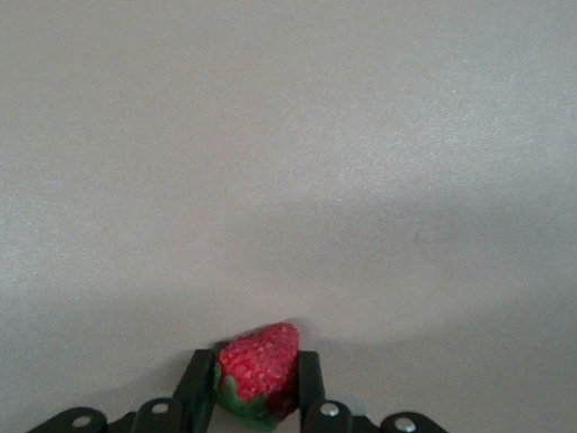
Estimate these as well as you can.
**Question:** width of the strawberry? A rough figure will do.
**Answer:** 27 millimeters

